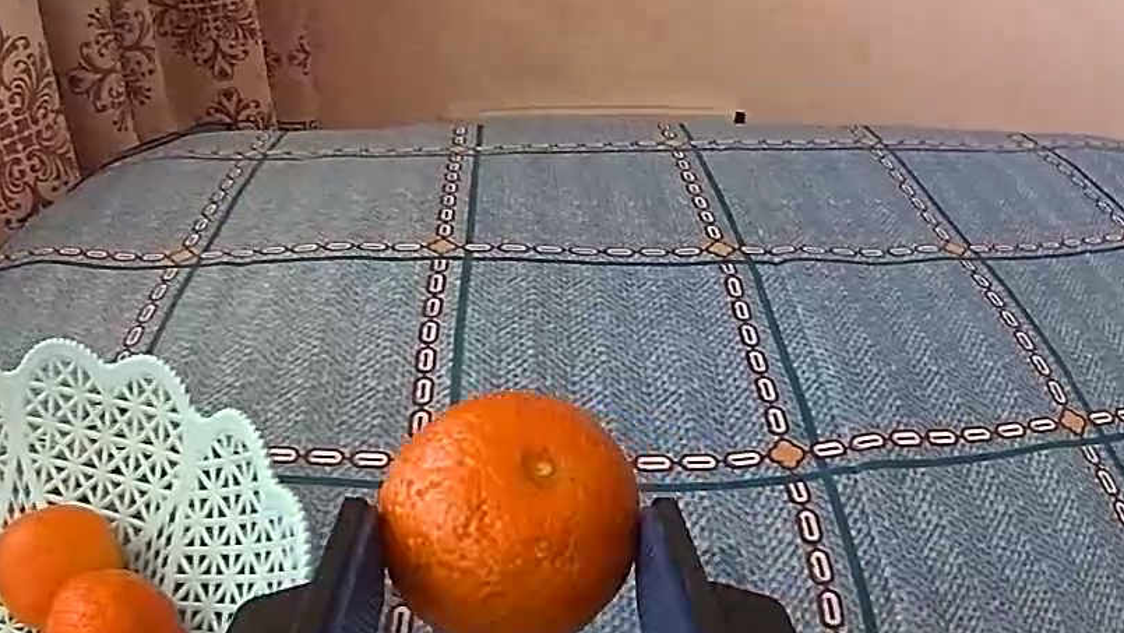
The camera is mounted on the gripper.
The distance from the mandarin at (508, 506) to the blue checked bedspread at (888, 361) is 25.3 cm.
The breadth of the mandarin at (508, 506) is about 3.8 cm.
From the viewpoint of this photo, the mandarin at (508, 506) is 11.6 cm away.
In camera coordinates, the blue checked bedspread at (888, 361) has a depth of 31.8 cm.
